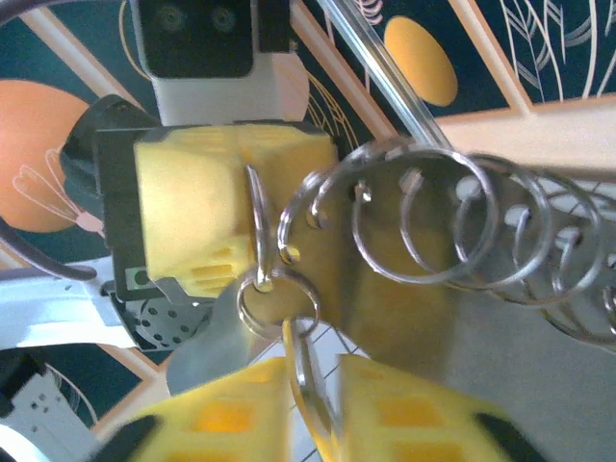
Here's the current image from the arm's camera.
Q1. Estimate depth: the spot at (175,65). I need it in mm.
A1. Its depth is about 143 mm.

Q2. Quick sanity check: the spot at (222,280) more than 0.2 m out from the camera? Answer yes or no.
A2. no

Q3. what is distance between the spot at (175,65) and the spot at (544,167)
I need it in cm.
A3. That's roughly 63.0 cm.

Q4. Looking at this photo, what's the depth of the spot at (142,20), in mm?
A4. The camera is 134 mm from the spot at (142,20).

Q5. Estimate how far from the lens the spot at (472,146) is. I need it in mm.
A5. Roughly 734 mm.

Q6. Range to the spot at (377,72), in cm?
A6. Looks like 74.6 cm.

